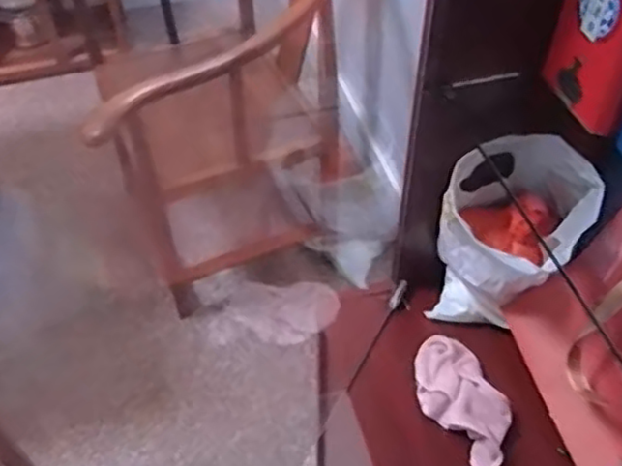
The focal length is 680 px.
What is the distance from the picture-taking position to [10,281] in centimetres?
171.1

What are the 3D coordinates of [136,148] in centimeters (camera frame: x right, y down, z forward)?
(-45.1, -21.9, 175.4)

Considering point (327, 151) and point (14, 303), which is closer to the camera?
point (327, 151)

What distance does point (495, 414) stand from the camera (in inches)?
31.10

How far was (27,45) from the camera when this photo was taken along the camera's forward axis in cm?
219.7

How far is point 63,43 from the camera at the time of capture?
2.217 m

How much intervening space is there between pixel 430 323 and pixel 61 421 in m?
0.942

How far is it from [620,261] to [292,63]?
0.997 m

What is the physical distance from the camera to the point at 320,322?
880 millimetres

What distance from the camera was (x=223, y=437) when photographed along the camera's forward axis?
1.400 metres

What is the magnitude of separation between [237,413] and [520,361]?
750mm

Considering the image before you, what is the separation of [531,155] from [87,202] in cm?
130.3

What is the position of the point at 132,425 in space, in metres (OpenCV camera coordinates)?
(-0.377, 0.407, 1.442)

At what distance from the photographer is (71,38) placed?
222.0cm

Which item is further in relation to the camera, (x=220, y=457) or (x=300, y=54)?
(x=300, y=54)

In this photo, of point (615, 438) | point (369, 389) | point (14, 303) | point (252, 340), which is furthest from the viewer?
point (14, 303)

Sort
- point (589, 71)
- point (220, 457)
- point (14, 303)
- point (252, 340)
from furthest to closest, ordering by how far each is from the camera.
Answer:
1. point (14, 303)
2. point (252, 340)
3. point (220, 457)
4. point (589, 71)

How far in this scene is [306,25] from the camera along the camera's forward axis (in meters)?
1.493

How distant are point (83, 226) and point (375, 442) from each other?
1.156 meters

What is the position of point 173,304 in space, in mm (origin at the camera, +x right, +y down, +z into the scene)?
(-325, 168, 1610)

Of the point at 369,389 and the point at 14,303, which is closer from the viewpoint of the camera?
the point at 369,389

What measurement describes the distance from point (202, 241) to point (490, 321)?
1.060m

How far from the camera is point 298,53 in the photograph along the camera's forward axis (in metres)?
1.514
